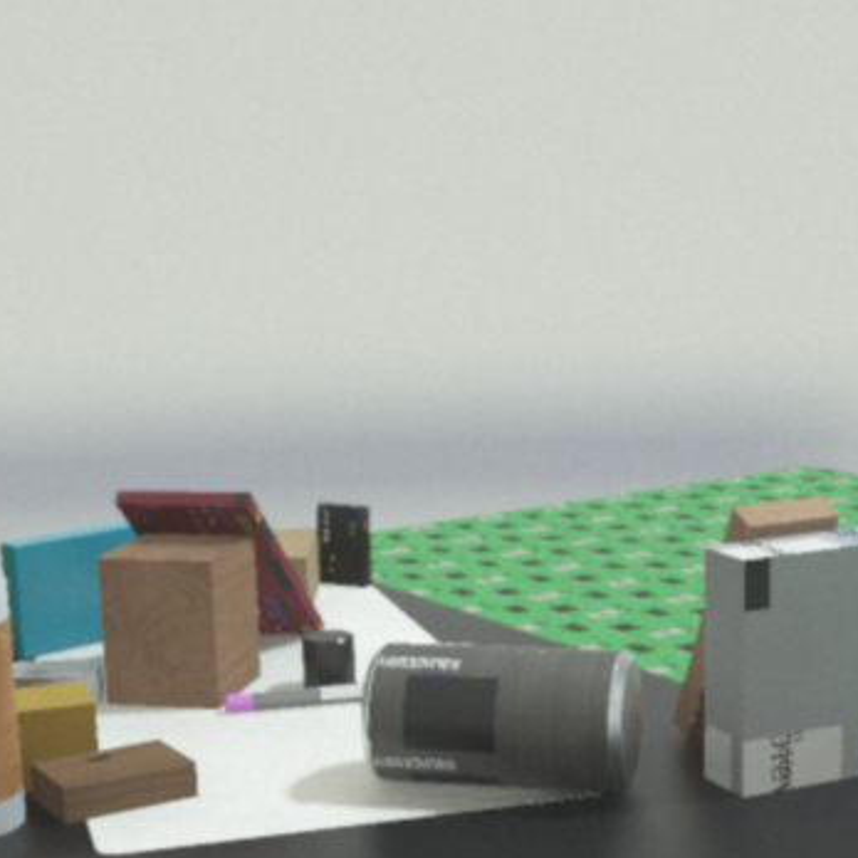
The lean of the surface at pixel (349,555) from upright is 11 degrees.
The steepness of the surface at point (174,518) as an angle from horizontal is 41 degrees.
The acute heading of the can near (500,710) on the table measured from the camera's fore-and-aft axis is 74 degrees.
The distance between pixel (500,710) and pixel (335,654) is 8.5 inches.
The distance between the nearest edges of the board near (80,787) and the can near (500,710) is 3.1 inches.
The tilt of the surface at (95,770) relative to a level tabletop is 2 degrees.
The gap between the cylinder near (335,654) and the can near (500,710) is 4.9 inches.
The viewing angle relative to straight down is 82 degrees.
